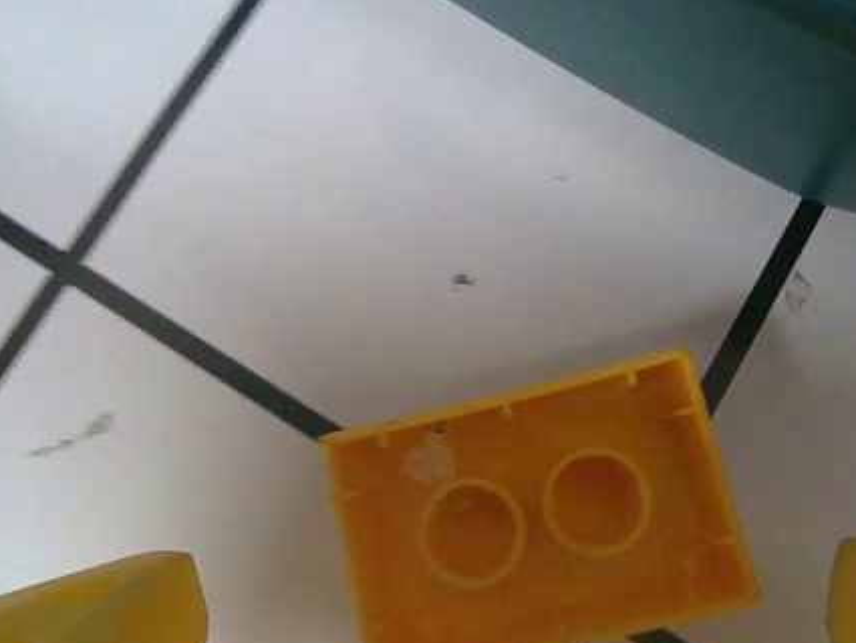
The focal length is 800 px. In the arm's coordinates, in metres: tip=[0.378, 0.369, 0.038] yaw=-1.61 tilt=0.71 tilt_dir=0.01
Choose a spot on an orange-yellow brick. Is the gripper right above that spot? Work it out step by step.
Orange-yellow brick: pixel (536, 519)
Where the gripper would land: (514, 584)
Gap right in the picture ≈ 0.004 m
Gap up in the picture ≈ 0.008 m
Picture right, in the arm's axes = (cos(yaw), sin(yaw)) = (cos(-1.61), sin(-1.61)) = (-0.039, -0.999)
Picture up, in the arm's axes = (-sin(yaw), cos(yaw)) = (0.999, -0.039)
Move = gap right · picture right + gap up · picture up = 0.004 · (-0.039, -0.999) + 0.008 · (0.999, -0.039) = (0.008, -0.004) m
Target = tip + move = (0.378, 0.369) + (0.008, -0.004) = (0.386, 0.365) m
Distance to move = √(0.008² + (-0.004)²) = 0.009 m
Lined up (within 0.02 m)? 0.009 < 0.02, so yes
